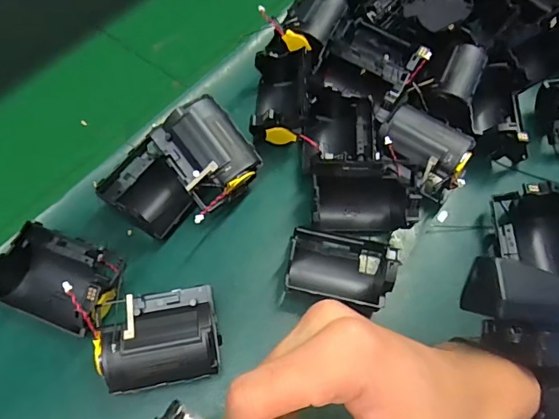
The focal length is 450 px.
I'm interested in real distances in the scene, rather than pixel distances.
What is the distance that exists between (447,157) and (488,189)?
6.4 centimetres

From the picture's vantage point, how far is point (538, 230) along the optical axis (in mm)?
330

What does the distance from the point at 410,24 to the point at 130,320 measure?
0.33 m

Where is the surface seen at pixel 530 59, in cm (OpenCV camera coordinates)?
(22.8, -13.6, 40.7)

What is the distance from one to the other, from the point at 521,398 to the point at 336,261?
0.14 meters

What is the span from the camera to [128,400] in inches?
10.85

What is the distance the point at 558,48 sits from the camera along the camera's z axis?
0.40 metres

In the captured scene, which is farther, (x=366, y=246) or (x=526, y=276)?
(x=366, y=246)

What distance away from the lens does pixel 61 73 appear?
400 millimetres

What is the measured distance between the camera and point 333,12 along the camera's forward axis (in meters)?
0.38

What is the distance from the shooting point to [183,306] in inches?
10.64

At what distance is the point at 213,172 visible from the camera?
306 millimetres

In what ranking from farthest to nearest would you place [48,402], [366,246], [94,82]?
[94,82]
[366,246]
[48,402]

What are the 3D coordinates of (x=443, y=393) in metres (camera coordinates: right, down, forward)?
(0.067, 0.075, 0.184)

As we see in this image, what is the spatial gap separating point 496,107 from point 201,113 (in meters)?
0.25

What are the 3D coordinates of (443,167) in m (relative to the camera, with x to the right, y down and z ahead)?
(0.118, -0.031, 0.323)

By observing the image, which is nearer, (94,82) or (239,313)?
(239,313)

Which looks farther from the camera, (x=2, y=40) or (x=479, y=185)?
(x=2, y=40)

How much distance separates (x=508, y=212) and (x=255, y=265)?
0.20 m

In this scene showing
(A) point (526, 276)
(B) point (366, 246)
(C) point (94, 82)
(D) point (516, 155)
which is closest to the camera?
(A) point (526, 276)

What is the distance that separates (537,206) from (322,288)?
6.75 inches

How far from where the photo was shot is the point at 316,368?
0.17 meters

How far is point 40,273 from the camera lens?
0.980 ft
